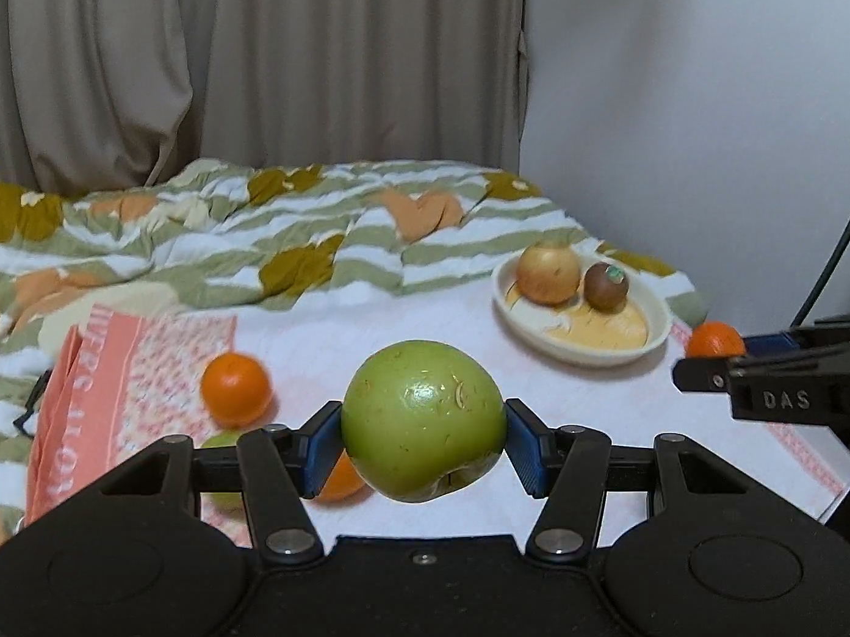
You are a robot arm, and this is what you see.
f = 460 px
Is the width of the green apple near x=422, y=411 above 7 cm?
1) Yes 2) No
2
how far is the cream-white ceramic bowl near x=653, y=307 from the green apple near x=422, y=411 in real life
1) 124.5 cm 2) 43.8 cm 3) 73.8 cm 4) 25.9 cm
2
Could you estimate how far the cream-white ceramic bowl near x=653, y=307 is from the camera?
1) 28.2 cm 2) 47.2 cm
2
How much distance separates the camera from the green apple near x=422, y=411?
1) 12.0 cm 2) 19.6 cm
1
